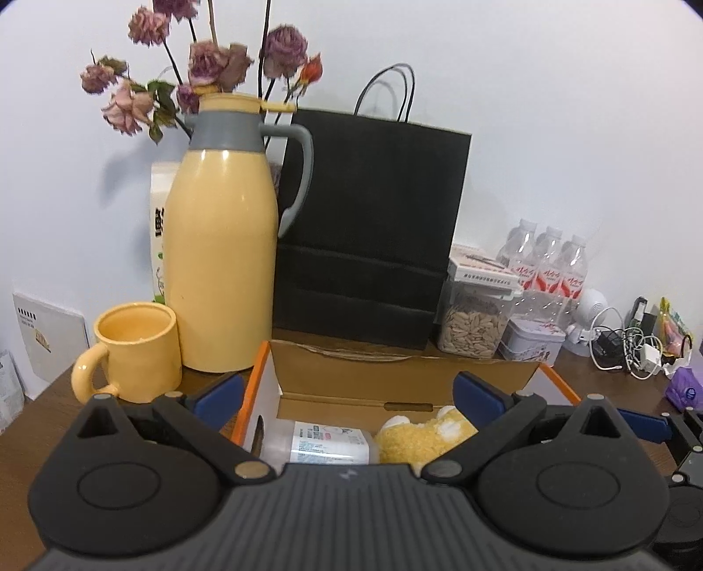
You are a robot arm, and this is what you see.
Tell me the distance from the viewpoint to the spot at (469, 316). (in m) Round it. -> 0.46
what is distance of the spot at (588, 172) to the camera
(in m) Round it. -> 0.49
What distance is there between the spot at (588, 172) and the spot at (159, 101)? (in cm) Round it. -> 77
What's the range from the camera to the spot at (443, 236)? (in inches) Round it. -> 17
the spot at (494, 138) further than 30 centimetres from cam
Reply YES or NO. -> YES
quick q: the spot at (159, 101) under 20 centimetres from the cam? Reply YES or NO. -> NO
